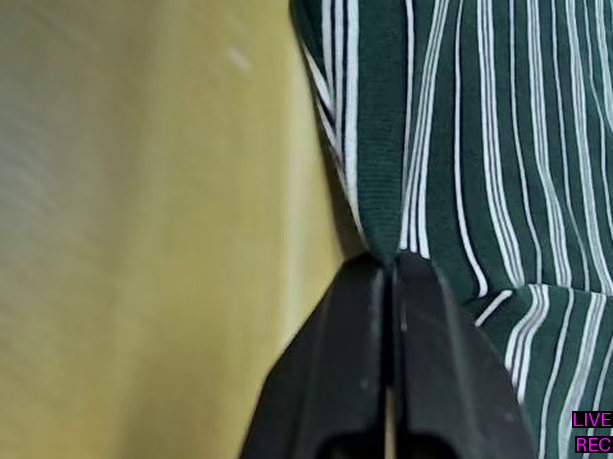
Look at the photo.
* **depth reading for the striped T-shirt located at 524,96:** 16.6 centimeters
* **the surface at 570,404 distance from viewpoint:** 14.1 centimeters
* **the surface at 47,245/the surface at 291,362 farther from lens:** the surface at 47,245
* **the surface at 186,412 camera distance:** 9.3 centimeters
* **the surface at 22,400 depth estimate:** 8.2 centimeters
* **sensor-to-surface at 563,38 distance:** 19.1 centimeters
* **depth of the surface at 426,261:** 8.1 centimeters
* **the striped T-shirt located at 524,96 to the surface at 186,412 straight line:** 17.8 centimeters
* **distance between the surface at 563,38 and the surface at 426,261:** 19.0 centimeters
